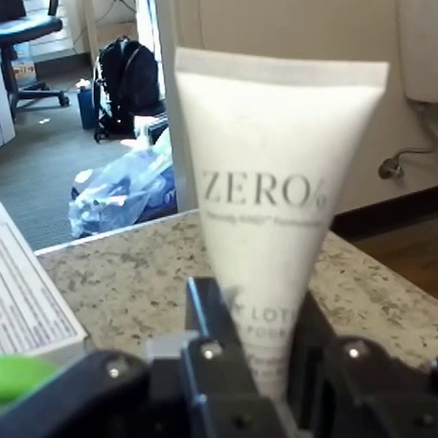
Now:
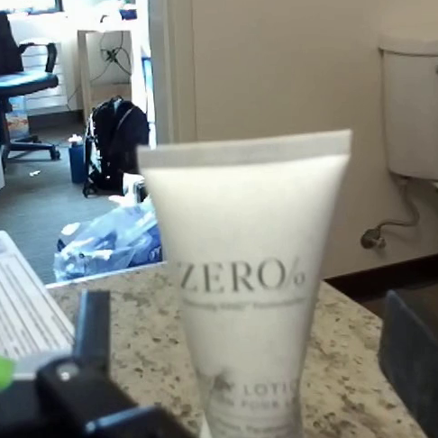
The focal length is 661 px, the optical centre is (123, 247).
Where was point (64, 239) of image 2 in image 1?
[78, 187]
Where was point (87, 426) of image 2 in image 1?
on the gripper
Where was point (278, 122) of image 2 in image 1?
[288, 54]
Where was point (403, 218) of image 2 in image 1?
[421, 145]
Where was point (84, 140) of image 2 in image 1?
[92, 84]
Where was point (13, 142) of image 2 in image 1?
[21, 91]
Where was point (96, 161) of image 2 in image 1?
[106, 105]
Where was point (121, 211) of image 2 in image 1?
[133, 155]
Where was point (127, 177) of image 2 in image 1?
[138, 120]
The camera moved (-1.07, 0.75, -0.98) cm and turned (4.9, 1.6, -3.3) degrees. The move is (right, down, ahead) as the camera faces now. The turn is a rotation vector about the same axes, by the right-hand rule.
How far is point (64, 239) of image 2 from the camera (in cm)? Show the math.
In image 1: (78, 187)
Lens distortion: small
With the camera's turn undone = (78, 187) rotated by (-4.9, -1.6, 3.3) degrees = (62, 241)
Shift in x = 62 - 64 = -2 px, too small to triangulate
Depth by eye ≈ 226.8 cm
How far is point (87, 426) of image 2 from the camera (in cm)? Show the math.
In image 1: it moves with the camera, so can't triangulate
Depth by eye ≈ 10.0 cm
